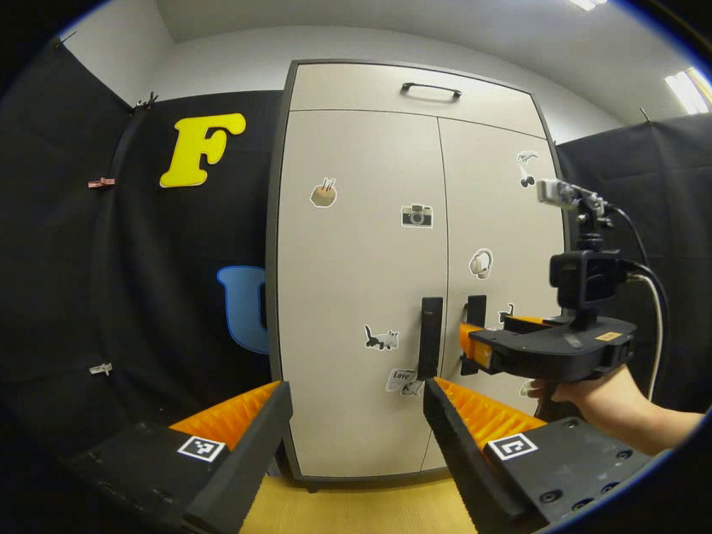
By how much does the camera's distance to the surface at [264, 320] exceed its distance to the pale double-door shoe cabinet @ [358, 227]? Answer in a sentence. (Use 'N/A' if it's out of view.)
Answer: Seen from the camera, the surface at [264, 320] lies further off than the pale double-door shoe cabinet @ [358, 227] by about 37.4 centimeters.
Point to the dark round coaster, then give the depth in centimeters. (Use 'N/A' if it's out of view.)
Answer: N/A
